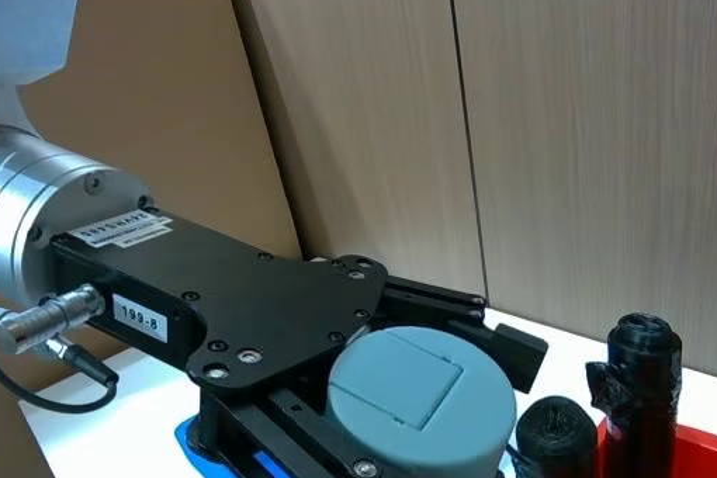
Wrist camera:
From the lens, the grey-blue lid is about 141 millimetres away.
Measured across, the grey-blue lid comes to 48 millimetres.
